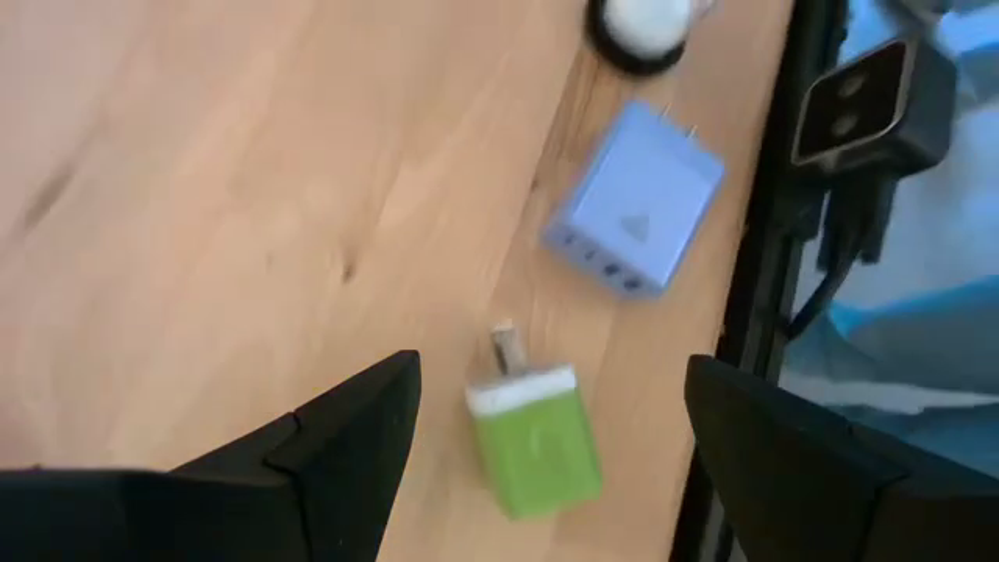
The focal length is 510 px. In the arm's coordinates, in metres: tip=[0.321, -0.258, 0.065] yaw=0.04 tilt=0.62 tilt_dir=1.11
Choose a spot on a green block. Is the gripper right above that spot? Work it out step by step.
Green block: pixel (533, 423)
Where the gripper would land: (485, 376)
Offset right in the image ≈ 0.010 m
Offset up in the image ≈ -0.013 m
Image right, in the arm's axes = (cos(yaw), sin(yaw)) = (cos(0.04), sin(0.04)) = (0.999, 0.040)
Image up, in the arm's axes = (-sin(yaw), cos(yaw)) = (-0.040, 0.999)
Move = offset right × image right + offset up × image up = 0.010 × (0.999, 0.040) + (-0.013) × (-0.040, 0.999) = (0.011, -0.013) m
Goal = tip + move = (0.321, -0.258) + (0.011, -0.013) = (0.332, -0.271) m
Distance to move = √(0.011² + (-0.013)²) = 0.017 m
Lined up (within 0.02 m)? 0.017 < 0.02, so yes
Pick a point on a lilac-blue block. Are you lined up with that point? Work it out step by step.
Lilac-blue block: pixel (622, 228)
Where the gripper would land: (485, 376)
Offset right in the image ≈ 0.045 m
Offset up in the image ≈ 0.049 m
Image right, in the arm's axes = (cos(yaw), sin(yaw)) = (cos(0.04), sin(0.04)) = (0.999, 0.040)
Image up, in the arm's axes = (-sin(yaw), cos(yaw)) = (-0.040, 0.999)
Move = offset right × image right + offset up × image up = 0.045 × (0.999, 0.040) + 0.049 × (-0.040, 0.999) = (0.043, 0.051) m
Goal = tip + move = (0.321, -0.258) + (0.043, 0.051) = (0.364, -0.207) m
Distance to move = √(0.043² + 0.051²) = 0.067 m
Lined up (within 0.02 m)? 0.067 ≥ 0.02, so no
